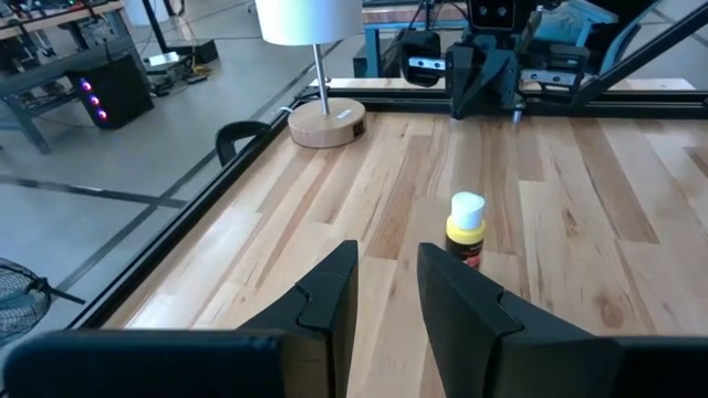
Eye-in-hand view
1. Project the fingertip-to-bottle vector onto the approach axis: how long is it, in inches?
7.3 inches
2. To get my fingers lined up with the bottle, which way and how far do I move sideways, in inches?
3.3 inches right
